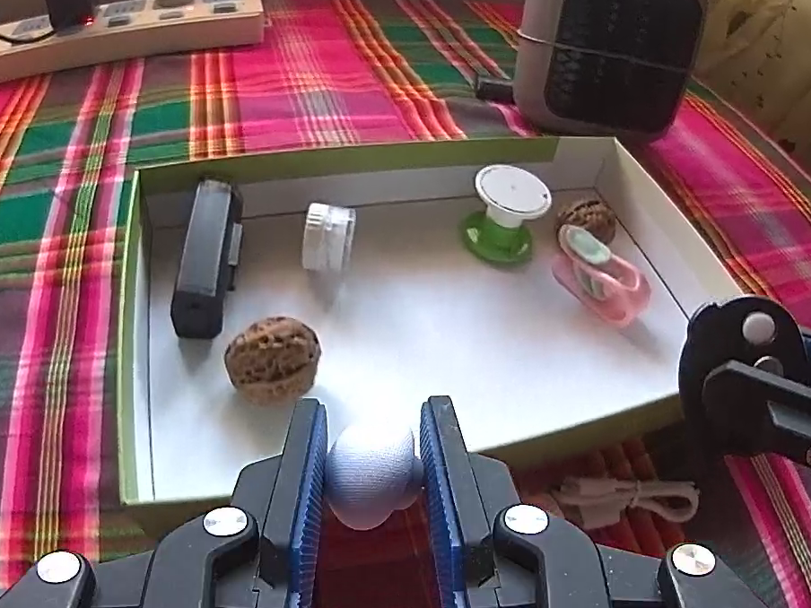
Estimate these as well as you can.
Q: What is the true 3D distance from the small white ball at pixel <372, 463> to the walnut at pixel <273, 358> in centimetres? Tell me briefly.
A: Straight line: 7.3 cm.
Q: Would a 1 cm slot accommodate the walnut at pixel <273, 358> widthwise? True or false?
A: False.
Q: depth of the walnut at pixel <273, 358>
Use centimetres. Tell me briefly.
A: 17.1 cm or so.
